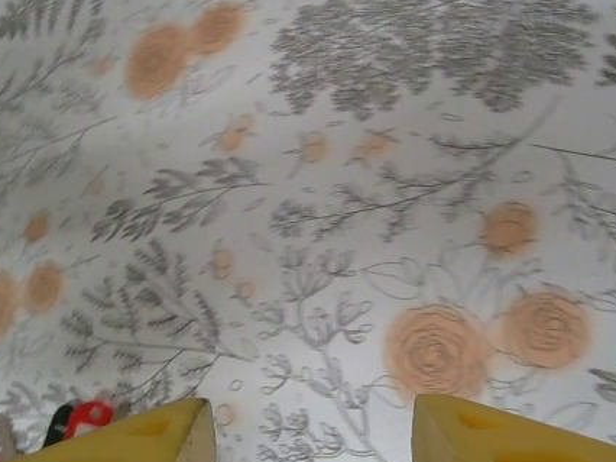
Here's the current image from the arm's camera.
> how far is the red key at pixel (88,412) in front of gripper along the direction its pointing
The red key at pixel (88,412): 13.0 cm.
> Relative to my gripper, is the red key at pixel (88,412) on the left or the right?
Left.
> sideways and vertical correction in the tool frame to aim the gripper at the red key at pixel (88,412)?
Go 10.3 cm left and 12.9 cm down.
